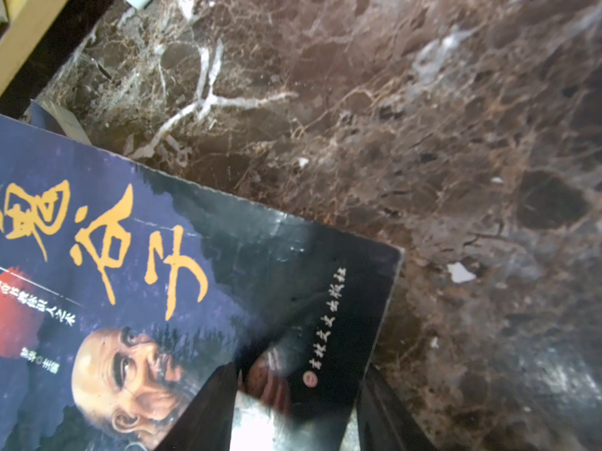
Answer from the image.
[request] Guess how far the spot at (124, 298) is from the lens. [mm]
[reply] about 107 mm
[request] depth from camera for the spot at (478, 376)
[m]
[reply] about 0.084 m
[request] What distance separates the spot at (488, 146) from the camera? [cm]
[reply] about 8.3 cm
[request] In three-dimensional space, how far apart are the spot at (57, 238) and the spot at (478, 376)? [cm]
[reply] about 18.0 cm
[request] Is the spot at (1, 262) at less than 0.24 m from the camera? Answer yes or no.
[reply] yes
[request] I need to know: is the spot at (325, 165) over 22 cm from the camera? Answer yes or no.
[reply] no
